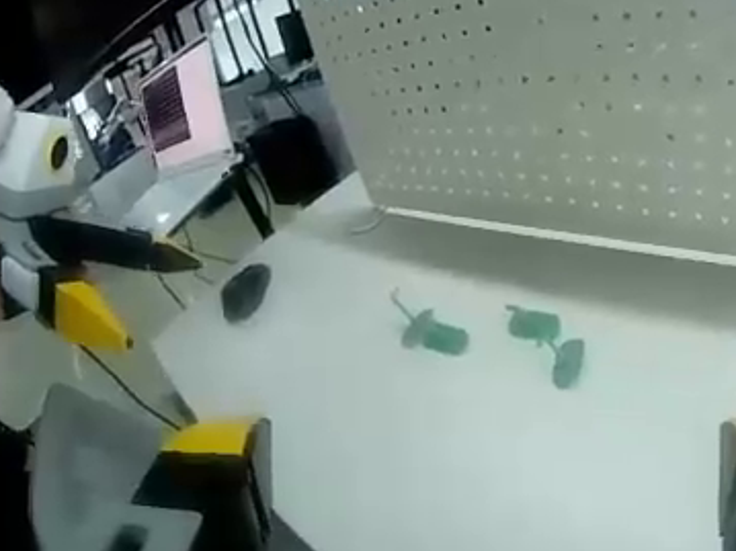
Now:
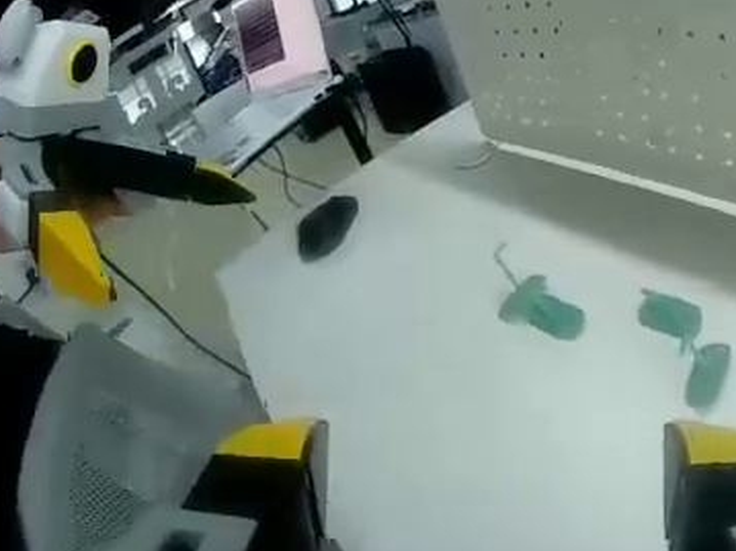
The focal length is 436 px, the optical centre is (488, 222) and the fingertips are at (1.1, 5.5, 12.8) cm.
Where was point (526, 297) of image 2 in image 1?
[420, 327]
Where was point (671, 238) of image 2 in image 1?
[536, 268]
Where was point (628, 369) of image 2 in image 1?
[503, 372]
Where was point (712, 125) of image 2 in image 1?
[579, 176]
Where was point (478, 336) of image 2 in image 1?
[383, 363]
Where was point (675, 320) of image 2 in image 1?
[538, 328]
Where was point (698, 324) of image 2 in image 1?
[557, 328]
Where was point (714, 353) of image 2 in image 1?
[571, 348]
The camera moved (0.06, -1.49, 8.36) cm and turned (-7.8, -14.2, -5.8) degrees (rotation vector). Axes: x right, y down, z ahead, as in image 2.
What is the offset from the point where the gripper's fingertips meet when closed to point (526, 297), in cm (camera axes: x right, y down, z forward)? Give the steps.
In image 1: (420, 327)
Lens distortion: too large to triangulate
Estimated depth ≈ 33.0 cm
Right of the camera = (x - centre x) * depth / focal length = (526 - 488) * 33.0 / 436 = 2.9 cm
Down from the camera = (y - centre y) * depth / focal length = (297 - 222) * 33.0 / 436 = 5.7 cm
Offset = (right, down, depth) - fingertips = (2.9, 5.7, 33.0) - (1.1, 5.5, 12.8) = (1.8, 0.2, 20.2) cm
Between the fingers? no
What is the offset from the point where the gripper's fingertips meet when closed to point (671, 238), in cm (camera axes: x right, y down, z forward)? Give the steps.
In image 1: (536, 268)
Lens distortion: too large to triangulate
Estimated depth ≈ 33.1 cm
Right of the camera ≈ 14.8 cm
Down from the camera ≈ 1.3 cm
Offset = (right, down, depth) - fingertips = (14.8, 1.3, 33.1) - (1.1, 5.5, 12.8) = (13.7, -4.2, 20.3) cm
Between the fingers? no
